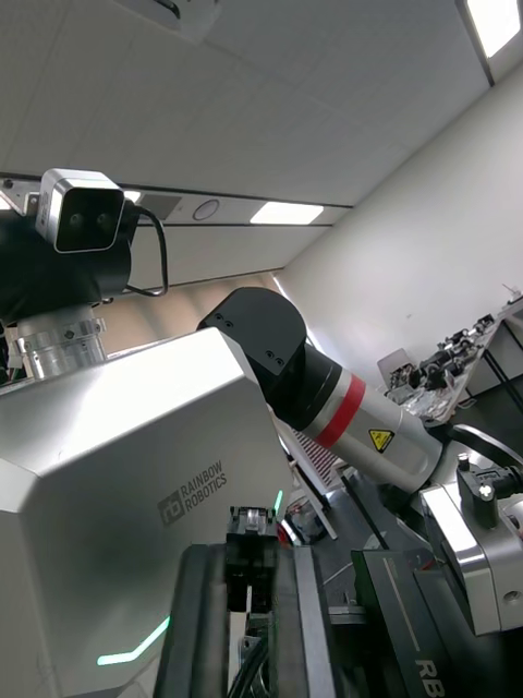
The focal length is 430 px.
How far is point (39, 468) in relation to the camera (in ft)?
0.651

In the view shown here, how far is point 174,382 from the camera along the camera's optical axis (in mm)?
280

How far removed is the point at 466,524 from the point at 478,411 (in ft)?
15.628

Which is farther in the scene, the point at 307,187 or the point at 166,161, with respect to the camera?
the point at 307,187

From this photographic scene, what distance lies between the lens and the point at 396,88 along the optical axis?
3453mm

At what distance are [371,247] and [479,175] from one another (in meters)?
1.417

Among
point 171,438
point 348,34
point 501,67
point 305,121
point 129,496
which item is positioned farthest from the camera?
point 501,67

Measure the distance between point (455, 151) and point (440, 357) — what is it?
2584 millimetres

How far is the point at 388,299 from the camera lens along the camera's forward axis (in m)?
5.470

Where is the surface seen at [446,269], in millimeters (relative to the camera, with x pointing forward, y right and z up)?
(5047, 2256, 951)

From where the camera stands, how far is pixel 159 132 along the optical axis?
2521 mm

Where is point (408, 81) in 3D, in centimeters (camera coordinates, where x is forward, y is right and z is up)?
(342.1, 123.1, 217.2)

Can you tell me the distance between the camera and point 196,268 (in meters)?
4.689

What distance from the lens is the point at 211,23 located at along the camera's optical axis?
204.8 cm

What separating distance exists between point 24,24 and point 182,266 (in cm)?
283.6

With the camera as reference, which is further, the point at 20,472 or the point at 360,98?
the point at 360,98

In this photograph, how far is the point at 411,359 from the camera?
5.420 m

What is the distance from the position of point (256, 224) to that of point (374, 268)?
188.6 centimetres

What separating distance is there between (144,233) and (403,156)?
10.322ft

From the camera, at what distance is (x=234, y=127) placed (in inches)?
111.81

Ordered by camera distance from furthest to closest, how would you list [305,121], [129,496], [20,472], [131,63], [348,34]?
[305,121] > [348,34] > [131,63] > [129,496] > [20,472]

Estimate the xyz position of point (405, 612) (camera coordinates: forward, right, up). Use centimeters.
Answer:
(19.0, 6.8, -11.8)
